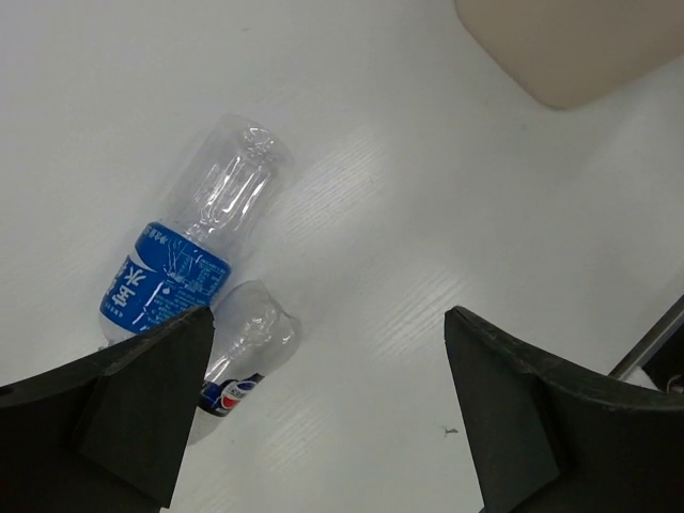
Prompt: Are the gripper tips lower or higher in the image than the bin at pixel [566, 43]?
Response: Lower

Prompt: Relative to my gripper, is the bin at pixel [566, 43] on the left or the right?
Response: Right

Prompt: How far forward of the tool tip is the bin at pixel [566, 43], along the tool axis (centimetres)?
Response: About 26.5 cm

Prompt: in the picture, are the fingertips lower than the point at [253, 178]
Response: Yes

